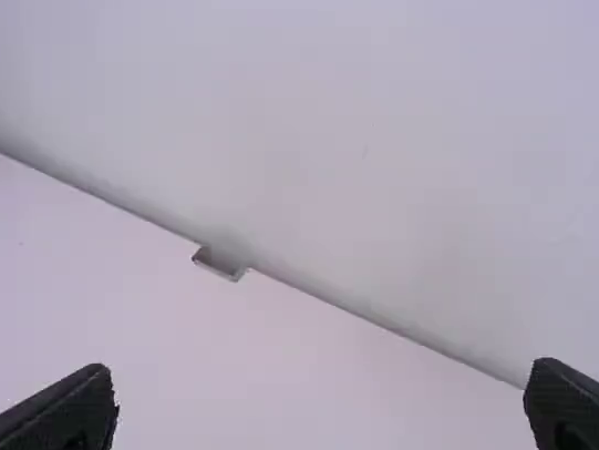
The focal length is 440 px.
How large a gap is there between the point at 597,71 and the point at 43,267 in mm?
558

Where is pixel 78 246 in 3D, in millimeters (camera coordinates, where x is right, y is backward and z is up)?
(-257, -513, -25)

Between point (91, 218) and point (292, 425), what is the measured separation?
35.0 centimetres

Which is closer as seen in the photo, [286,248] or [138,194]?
[286,248]

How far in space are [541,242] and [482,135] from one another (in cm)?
12.8

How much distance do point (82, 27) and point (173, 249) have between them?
0.266m

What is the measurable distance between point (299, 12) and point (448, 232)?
26.0cm

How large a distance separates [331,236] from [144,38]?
29.3 cm

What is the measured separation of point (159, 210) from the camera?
587 mm

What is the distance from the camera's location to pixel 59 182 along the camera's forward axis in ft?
1.918

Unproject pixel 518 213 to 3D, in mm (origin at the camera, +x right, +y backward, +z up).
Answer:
(213, -412, 11)

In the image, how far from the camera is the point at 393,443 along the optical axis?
424 millimetres

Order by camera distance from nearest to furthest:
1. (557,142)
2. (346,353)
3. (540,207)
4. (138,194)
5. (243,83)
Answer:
1. (557,142)
2. (540,207)
3. (243,83)
4. (346,353)
5. (138,194)

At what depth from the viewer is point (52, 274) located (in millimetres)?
477

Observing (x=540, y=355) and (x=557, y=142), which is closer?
(x=557, y=142)

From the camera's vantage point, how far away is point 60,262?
49.1 cm

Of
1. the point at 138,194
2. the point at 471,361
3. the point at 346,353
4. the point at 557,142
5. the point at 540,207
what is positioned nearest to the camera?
the point at 557,142

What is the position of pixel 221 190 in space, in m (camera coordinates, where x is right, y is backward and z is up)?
(-0.093, -0.531, 0.042)

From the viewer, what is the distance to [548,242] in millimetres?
417

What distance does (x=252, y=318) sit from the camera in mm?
497

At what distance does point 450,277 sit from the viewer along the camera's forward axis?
0.481 m

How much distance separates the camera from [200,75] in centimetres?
45.9

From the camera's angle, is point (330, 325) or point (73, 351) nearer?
point (73, 351)
